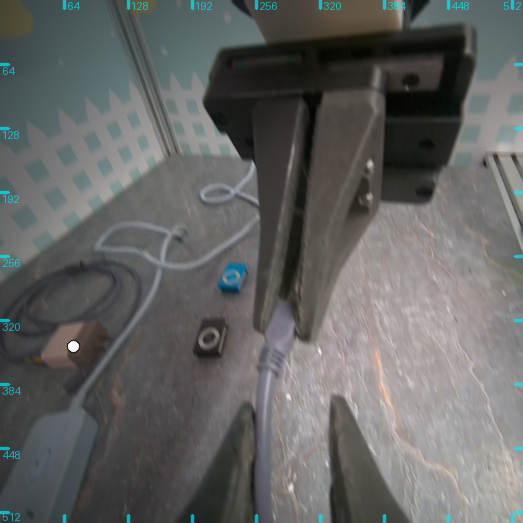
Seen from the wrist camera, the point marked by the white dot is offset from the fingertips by 0.226m left.
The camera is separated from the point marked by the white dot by 0.306m.
